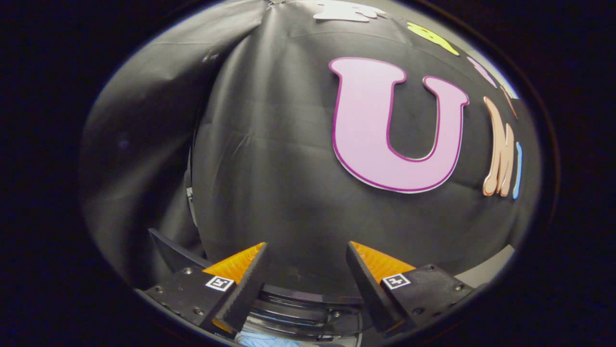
> Judge whether the spot at pixel column 375, row 124 lies more than 500 mm away from the camera.
a. Yes
b. No
b
> How far does the camera sit from the spot at pixel column 284, row 260?
a. 319 mm
b. 171 mm
a
> need distance the spot at pixel column 223, row 154 to the spot at pixel column 279, row 100
a. 160 mm
b. 51 mm
c. 90 mm
a
> Give me the range from the camera to the spot at pixel column 365, row 200.
a. 278 mm
b. 133 mm
a
> Report the depth value at the spot at pixel column 354, row 207.
a. 406 mm
b. 283 mm
b
> Could you estimate how far the spot at pixel column 279, row 100 is from the camera?
a. 576 mm
b. 1255 mm
c. 264 mm
c
